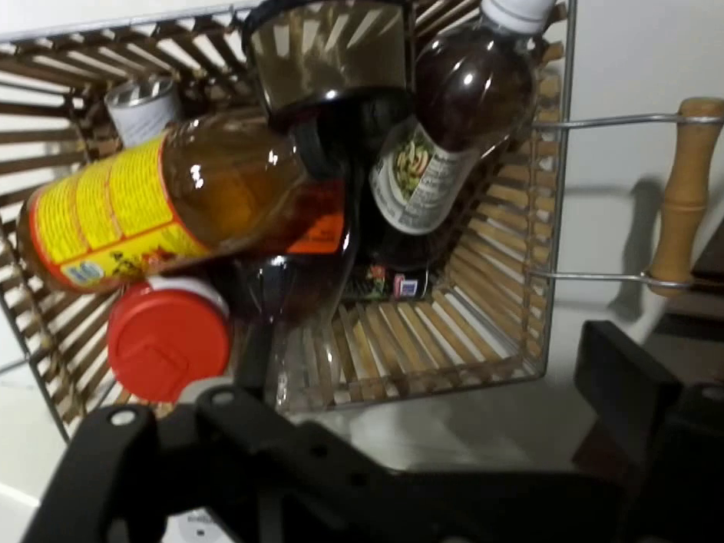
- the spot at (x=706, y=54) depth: 40.6 cm
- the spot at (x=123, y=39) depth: 27.0 cm
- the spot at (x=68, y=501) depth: 8.2 cm
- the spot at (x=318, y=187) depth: 29.7 cm
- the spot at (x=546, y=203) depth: 33.8 cm
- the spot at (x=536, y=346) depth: 39.0 cm
